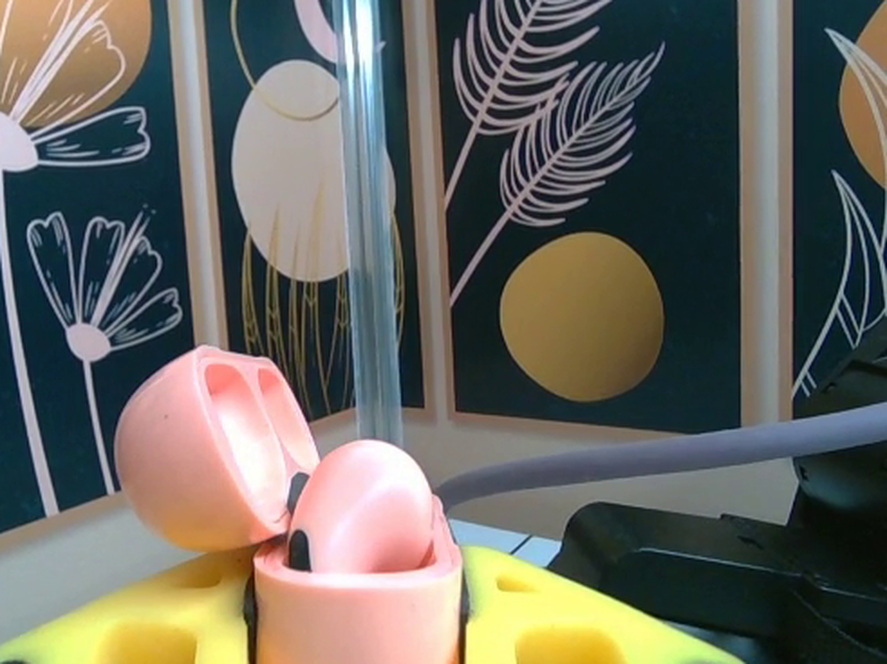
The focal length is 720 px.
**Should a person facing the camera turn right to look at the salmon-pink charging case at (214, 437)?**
Yes

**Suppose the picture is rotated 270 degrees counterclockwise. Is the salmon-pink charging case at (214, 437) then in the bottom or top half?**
Top

